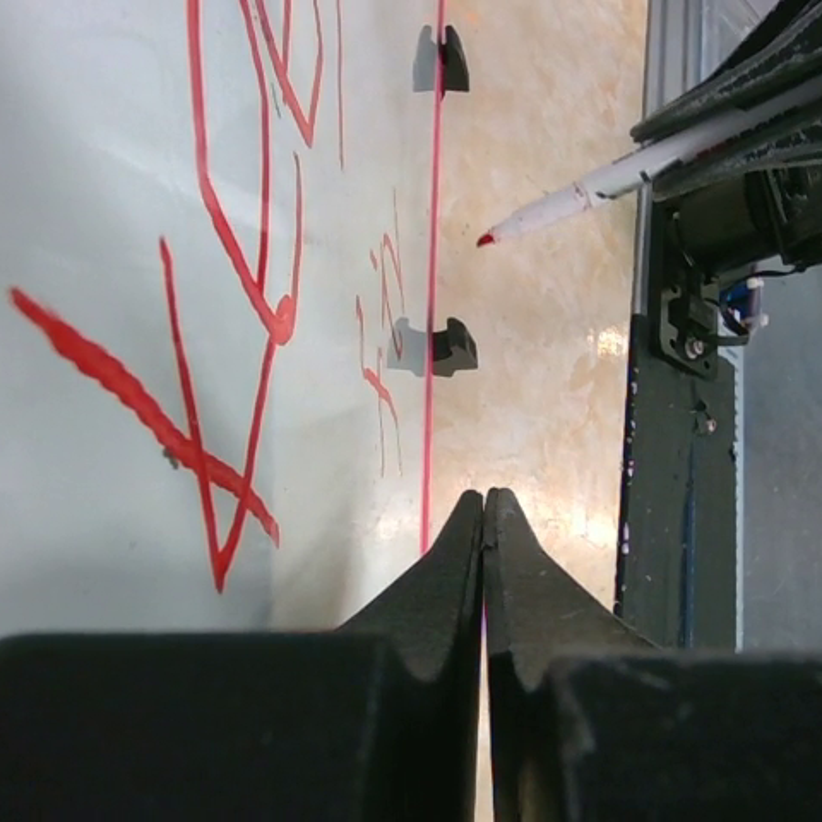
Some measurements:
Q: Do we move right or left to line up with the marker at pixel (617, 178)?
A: right
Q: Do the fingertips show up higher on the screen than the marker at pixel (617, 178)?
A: no
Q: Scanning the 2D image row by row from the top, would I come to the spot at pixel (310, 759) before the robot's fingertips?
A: no
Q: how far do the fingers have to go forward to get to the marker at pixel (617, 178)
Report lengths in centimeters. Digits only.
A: 10.0
